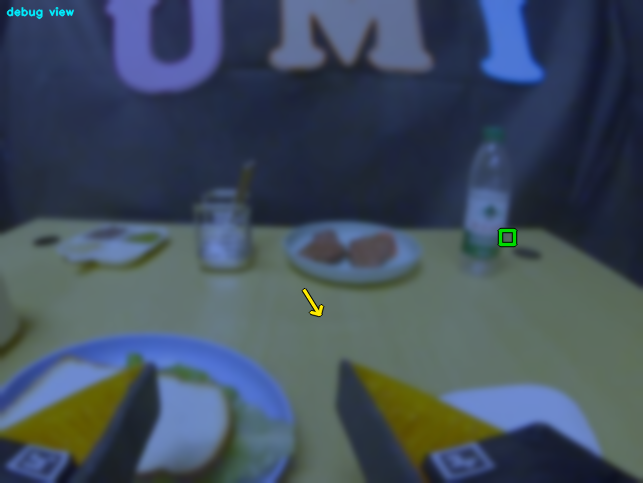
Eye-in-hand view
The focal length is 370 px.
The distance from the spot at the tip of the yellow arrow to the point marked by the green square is 0.498 meters.
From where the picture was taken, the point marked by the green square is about 0.709 meters away.
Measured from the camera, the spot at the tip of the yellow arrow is 0.412 meters away.
